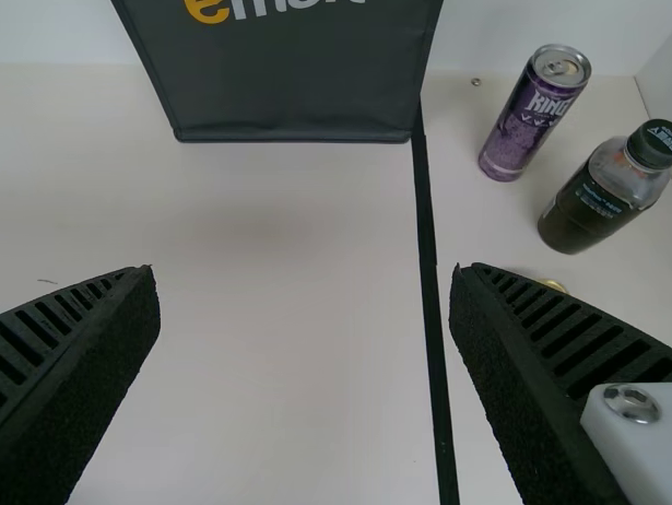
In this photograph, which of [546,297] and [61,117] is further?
[61,117]

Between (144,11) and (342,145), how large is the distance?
25.3 centimetres

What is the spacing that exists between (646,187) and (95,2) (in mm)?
617

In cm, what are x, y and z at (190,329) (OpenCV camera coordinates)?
(-14.7, 7.8, 43.4)

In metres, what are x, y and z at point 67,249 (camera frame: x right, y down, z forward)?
(-0.296, -0.003, 0.468)

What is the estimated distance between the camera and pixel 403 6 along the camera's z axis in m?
0.37

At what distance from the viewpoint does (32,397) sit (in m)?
0.07

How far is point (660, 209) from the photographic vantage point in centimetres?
50.6

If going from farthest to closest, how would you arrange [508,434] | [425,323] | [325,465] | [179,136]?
[179,136], [425,323], [325,465], [508,434]

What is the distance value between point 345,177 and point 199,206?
174mm

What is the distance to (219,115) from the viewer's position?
0.49 m

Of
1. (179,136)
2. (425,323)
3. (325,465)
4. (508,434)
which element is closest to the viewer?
(508,434)

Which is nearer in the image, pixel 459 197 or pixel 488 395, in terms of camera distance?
pixel 488 395

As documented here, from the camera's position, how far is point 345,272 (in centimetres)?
46.3

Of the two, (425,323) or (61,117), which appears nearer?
(425,323)

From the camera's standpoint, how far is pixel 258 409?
1.324 feet

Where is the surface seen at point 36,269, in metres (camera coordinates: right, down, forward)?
(-0.323, 0.018, 0.458)

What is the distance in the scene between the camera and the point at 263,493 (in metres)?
0.38

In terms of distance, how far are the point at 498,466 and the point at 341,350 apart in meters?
0.18

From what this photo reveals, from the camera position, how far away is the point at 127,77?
1.885 ft

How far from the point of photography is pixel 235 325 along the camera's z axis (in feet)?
1.43

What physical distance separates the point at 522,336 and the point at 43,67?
28.18 inches

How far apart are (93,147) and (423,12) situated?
0.41 m
